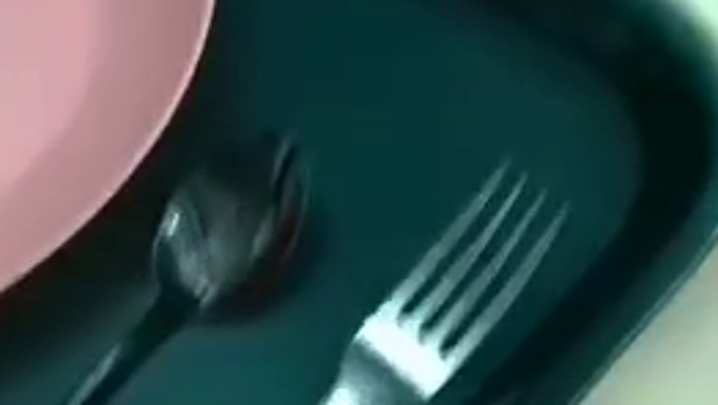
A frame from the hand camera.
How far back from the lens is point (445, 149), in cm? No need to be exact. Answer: around 26 cm
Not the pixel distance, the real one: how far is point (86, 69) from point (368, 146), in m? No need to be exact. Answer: around 0.09 m
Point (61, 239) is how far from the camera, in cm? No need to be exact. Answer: around 22 cm
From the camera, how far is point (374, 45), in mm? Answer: around 278 mm
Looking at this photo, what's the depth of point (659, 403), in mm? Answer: around 212 mm
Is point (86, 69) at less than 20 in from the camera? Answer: yes
